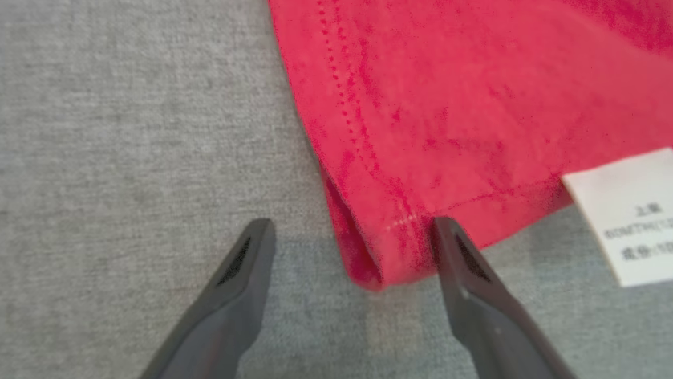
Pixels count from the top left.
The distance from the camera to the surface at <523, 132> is 0.10 metres.
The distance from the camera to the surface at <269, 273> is 0.09 metres.
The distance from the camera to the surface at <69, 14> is 0.10 metres.
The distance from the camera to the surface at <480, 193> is 0.10 metres.
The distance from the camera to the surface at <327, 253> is 0.10 metres.
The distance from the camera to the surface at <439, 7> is 0.10 metres.
